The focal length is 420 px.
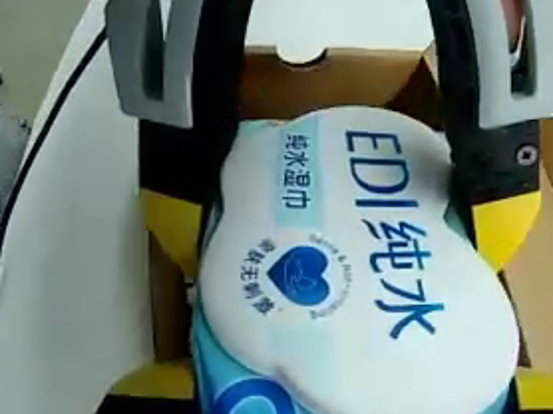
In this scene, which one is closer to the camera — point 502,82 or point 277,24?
point 502,82

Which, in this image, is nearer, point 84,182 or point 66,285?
point 66,285

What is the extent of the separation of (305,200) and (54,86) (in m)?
0.290

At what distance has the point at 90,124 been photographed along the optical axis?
11.47 inches

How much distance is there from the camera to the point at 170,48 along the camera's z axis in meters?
0.092

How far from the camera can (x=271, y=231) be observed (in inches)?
4.05

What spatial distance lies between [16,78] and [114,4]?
155.3cm

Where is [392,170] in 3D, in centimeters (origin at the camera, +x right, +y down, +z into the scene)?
(3.3, -1.0, 11.5)

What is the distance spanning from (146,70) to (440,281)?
3.50 inches

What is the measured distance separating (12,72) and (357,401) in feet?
5.435

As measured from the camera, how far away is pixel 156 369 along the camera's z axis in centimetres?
9.7

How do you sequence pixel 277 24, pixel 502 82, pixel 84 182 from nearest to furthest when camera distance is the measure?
pixel 502 82 < pixel 84 182 < pixel 277 24

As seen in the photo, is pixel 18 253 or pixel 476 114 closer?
pixel 476 114

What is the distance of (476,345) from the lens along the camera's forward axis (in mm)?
81

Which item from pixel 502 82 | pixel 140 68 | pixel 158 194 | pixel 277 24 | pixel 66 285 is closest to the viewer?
pixel 502 82

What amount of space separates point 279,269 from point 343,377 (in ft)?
0.094

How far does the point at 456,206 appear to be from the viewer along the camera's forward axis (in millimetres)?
107

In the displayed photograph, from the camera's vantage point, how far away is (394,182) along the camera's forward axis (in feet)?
0.369

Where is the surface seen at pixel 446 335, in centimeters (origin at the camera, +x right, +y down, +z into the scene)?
(3.6, 2.9, 8.3)

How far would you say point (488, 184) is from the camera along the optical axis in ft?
0.309

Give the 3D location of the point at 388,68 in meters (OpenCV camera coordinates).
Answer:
(0.066, -0.083, 0.236)

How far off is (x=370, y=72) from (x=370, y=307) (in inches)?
7.35

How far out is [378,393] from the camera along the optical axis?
0.250 feet
